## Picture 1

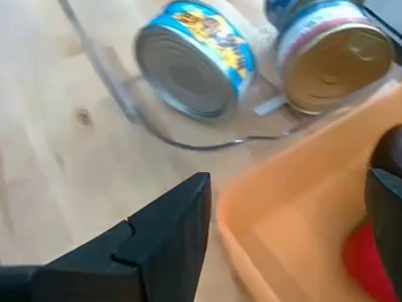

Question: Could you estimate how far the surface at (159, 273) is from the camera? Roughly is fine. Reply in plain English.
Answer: Depth: 7 centimetres.

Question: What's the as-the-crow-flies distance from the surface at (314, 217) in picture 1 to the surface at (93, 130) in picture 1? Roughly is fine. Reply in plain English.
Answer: I'd say 18 centimetres.

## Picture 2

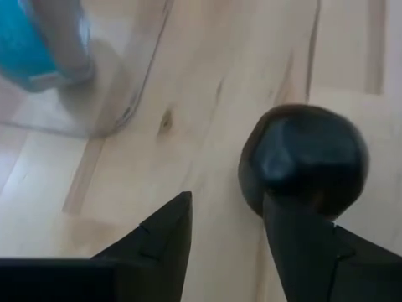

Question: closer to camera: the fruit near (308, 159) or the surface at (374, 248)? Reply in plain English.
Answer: The nearer one is the surface at (374, 248).

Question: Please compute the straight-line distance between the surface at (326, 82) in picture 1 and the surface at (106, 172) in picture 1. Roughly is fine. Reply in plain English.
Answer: About 17 centimetres apart.

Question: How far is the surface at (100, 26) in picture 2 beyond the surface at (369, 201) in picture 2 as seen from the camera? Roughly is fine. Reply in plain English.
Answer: Depth difference is 6 centimetres.

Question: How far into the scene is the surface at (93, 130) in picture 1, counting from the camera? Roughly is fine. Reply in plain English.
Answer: Somewhere near 30 centimetres.

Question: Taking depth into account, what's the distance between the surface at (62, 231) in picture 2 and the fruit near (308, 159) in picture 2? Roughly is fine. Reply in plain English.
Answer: It comes to 14 centimetres.

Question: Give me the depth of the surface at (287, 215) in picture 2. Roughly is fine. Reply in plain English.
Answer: Around 8 centimetres.

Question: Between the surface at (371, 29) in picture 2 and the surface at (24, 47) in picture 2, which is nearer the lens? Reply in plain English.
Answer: The surface at (24, 47) in picture 2 is closer to the camera.

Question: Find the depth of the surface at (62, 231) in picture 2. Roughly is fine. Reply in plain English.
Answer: 16 centimetres from the camera.

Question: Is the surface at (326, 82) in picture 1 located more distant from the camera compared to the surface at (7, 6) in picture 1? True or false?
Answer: false

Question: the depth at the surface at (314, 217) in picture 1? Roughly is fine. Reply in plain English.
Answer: 25 centimetres from the camera.

